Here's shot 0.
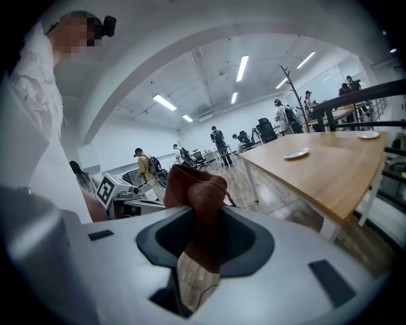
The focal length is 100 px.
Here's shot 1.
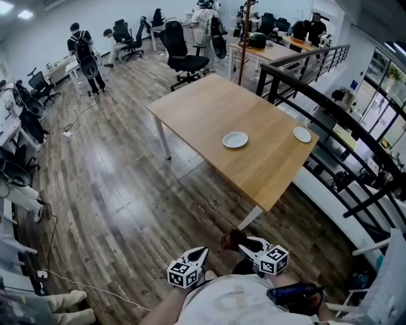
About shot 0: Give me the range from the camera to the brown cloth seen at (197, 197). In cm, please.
About 10 centimetres.
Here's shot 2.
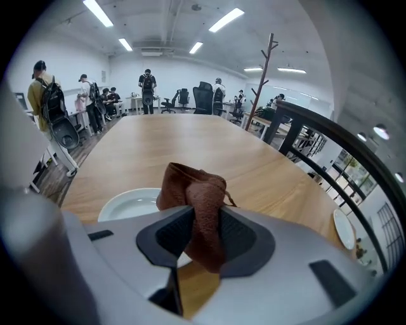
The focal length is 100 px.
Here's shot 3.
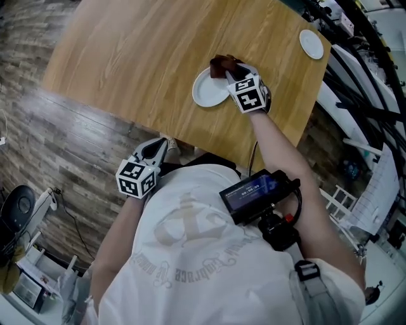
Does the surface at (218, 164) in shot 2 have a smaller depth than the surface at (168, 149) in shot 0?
Yes.
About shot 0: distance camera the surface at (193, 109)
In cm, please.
About 485 centimetres.
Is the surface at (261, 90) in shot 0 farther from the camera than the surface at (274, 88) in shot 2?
Yes.
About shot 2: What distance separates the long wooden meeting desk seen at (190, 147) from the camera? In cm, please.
About 33 centimetres.
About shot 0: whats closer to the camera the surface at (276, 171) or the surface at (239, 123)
The surface at (276, 171).
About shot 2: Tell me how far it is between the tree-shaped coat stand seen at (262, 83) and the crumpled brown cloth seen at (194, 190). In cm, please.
About 107 centimetres.
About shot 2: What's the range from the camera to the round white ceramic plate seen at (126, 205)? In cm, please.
About 13 centimetres.
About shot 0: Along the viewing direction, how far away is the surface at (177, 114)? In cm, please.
About 456 centimetres.
